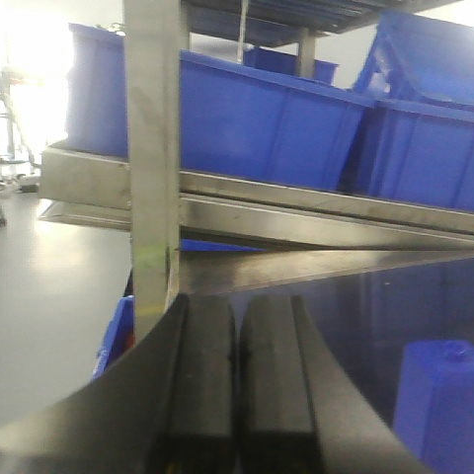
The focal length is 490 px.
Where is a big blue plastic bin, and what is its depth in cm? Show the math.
Location: (444, 157)
Opposite edges: (450, 208), (465, 110)
Apparent size = √((465 − 450)² + (208 − 110)²) = 99 px
True size ≈ 14.7 cm
Distance from the camera = focal length × true size ÷ apparent size = 490 × 14.7 ÷ 99 = 72.8 cm
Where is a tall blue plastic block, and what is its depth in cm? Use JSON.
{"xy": [448, 392], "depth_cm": 28.1}
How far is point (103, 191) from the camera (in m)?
0.66
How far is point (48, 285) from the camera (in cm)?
207.5
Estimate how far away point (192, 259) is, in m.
0.63
